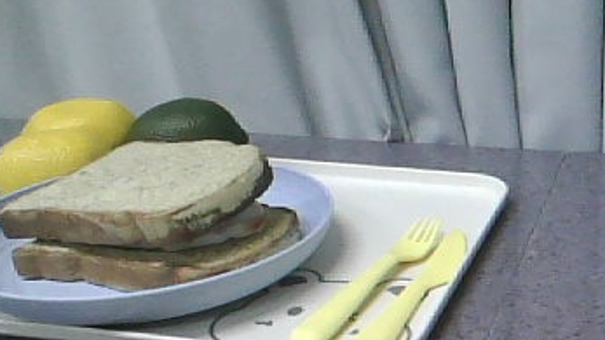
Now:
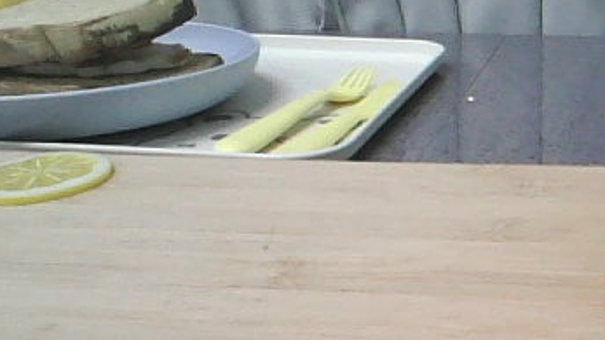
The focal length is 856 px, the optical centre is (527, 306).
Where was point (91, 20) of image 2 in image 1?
[178, 208]
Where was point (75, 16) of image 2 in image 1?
[162, 199]
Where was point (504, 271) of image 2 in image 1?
out of view
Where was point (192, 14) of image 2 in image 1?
[270, 182]
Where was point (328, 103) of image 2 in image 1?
[398, 264]
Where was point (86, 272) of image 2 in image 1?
out of view
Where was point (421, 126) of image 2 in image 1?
[485, 294]
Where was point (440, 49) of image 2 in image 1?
[503, 187]
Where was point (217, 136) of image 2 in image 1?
[293, 310]
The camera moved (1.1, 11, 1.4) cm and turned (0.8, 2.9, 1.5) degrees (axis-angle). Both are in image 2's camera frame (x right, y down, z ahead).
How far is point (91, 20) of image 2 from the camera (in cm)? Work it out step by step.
In image 1: (178, 208)
Lens distortion: small
With the camera's turn undone = (178, 208) rotated by (-0.8, -2.9, -1.5) degrees = (125, 228)
Parallax in y = 228 − 20 = 208 px
Pixels from centre = 228 − 306 = -78 px
Depth = (focal length × move down − pixels from centre × move ahead) ÷ parallax = (856 × 11 − (-78) × 1.4) ÷ 208 = (9416 − (-109.2)) ÷ 208 = 9525.2 ÷ 208 = 45.8 cm
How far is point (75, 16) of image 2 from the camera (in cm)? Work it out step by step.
In image 1: (162, 199)
Lens distortion: small
With the camera's turn undone = (162, 199) rotated by (-0.8, -2.9, -1.5) degrees = (108, 219)
Parallax in y = 219 − 16 = 203 px
Pixels from centre = 219 − 306 = -87 px
Depth = (focal length × move down − pixels from centre × move ahead) ÷ parallax = (856 × 11 − (-87) × 1.4) ÷ 203 = (9416 − (-121.8)) ÷ 203 = 9537.8 ÷ 203 = 47.0 cm
